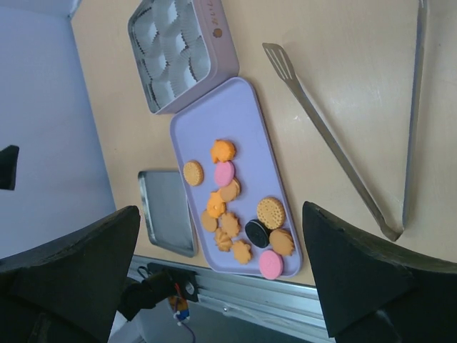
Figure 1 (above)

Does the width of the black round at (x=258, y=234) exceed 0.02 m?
yes
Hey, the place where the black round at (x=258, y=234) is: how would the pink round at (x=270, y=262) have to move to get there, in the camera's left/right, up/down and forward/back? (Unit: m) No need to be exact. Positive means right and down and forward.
-0.02, -0.04, 0.00
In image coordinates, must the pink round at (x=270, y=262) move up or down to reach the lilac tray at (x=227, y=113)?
up
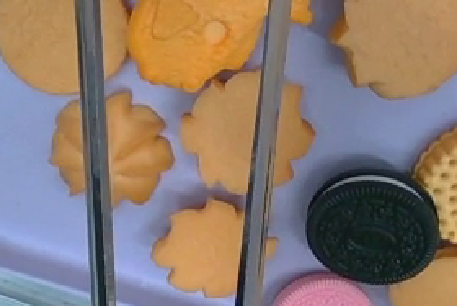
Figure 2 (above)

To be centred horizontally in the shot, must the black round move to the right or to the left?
left
